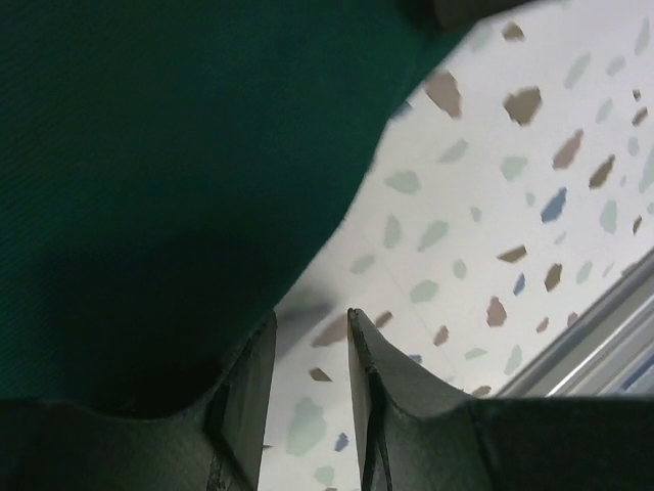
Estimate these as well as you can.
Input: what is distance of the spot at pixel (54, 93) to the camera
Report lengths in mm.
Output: 81mm
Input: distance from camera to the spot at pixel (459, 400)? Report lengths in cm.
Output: 6.9cm
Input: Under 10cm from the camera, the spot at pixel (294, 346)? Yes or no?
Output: no
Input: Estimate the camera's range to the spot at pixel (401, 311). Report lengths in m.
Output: 0.177m
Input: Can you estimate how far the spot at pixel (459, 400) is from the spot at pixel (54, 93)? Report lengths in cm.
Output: 9.9cm
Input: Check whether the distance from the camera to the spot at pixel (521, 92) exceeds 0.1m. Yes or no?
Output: yes
